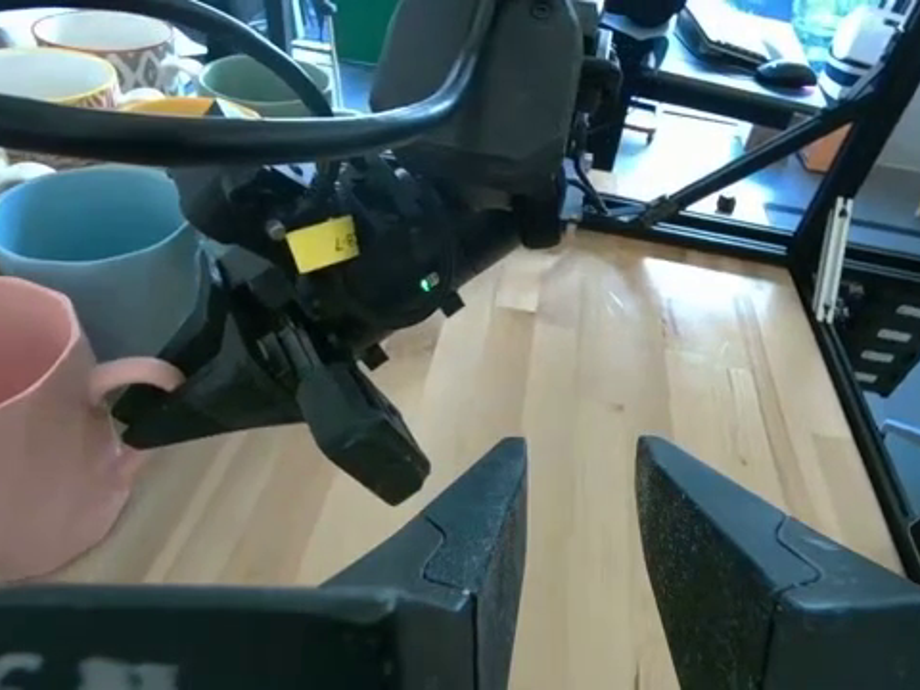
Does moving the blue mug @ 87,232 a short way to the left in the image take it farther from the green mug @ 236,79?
yes
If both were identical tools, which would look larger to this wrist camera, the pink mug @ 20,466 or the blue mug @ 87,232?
the pink mug
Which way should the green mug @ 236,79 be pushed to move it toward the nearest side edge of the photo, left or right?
left
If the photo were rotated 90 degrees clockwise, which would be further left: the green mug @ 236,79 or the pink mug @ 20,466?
the pink mug
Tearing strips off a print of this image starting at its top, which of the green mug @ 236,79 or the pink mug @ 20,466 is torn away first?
the green mug
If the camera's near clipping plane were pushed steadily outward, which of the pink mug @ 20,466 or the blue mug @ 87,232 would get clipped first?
the pink mug
